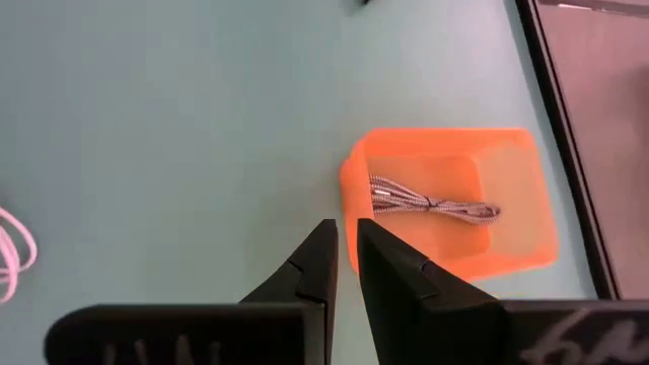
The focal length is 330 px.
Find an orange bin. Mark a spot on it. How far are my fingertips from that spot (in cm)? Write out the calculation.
Where the fingertips would meet: at (357, 239), depth ≈ 10.9 cm
Orange bin: at (460, 165), depth ≈ 37.4 cm
Ahead = object depth - fingertip depth = 37.4 - 10.9 = 26.5 cm
Right of the fingertips ≈ 14.2 cm
Down from the fingertips ≈ -3.7 cm
Distance = sqrt(ahead^2 + right^2 + down^2) = sqrt(26.5^2 + 14.2^2 + (-3.7)^2) = 30.3 cm
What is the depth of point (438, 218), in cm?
35.0
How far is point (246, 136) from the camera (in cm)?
29.8
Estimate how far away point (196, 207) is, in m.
0.274
